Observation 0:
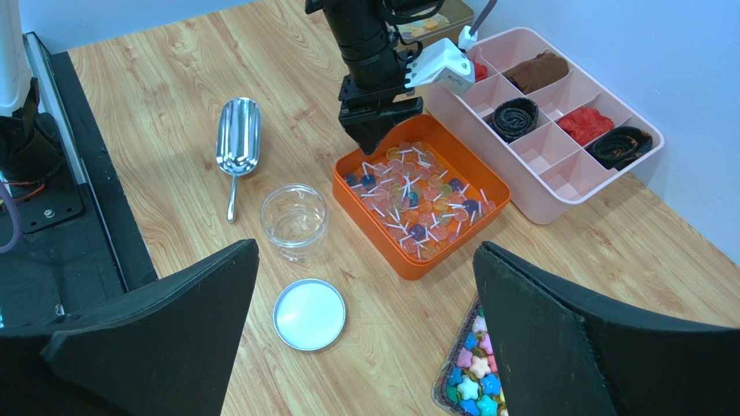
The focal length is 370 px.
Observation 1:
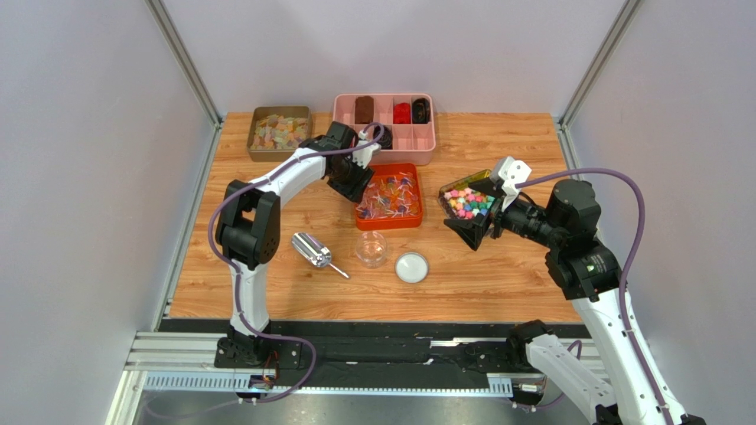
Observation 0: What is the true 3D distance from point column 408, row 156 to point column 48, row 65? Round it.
0.63 m

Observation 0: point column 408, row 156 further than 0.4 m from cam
yep

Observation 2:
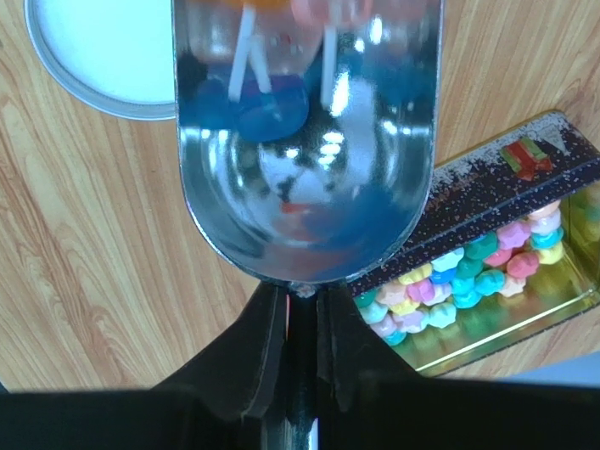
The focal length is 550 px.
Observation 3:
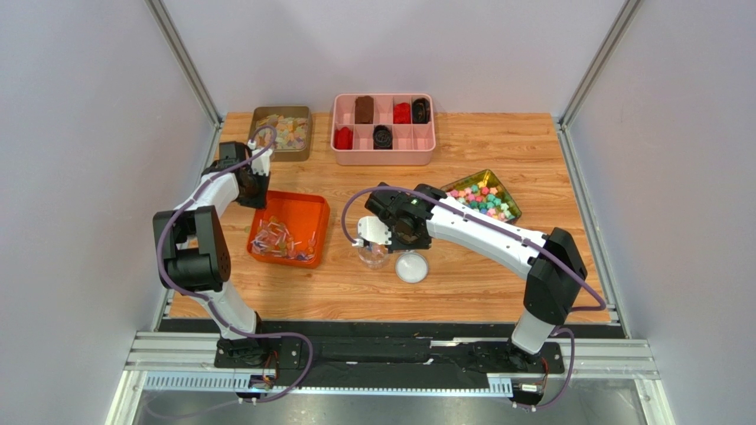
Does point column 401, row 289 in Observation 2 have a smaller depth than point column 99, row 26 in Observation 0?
yep

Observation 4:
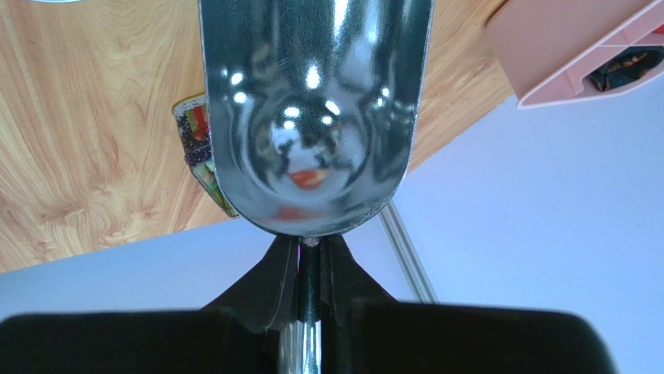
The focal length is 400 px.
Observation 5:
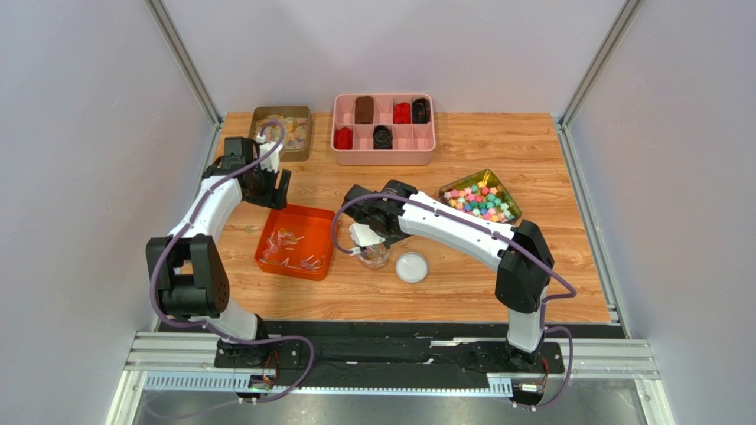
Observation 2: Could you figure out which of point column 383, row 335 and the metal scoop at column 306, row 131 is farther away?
point column 383, row 335

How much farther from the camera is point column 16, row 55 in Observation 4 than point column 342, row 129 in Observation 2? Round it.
0.09 m

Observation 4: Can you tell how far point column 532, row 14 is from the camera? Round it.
0.33 m

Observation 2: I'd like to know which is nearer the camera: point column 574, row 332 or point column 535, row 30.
point column 535, row 30

